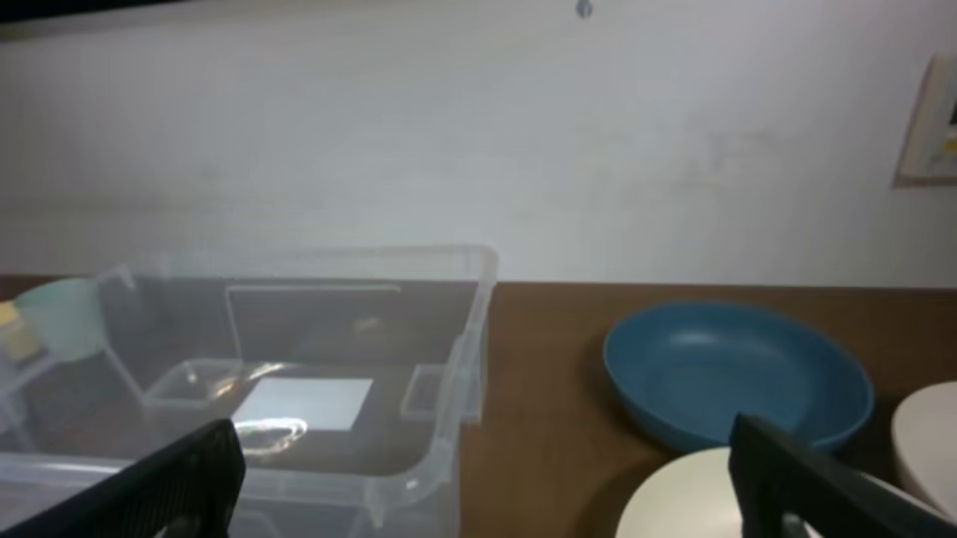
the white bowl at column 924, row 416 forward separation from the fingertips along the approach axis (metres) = 0.21
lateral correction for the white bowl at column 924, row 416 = right
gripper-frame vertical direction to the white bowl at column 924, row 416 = down
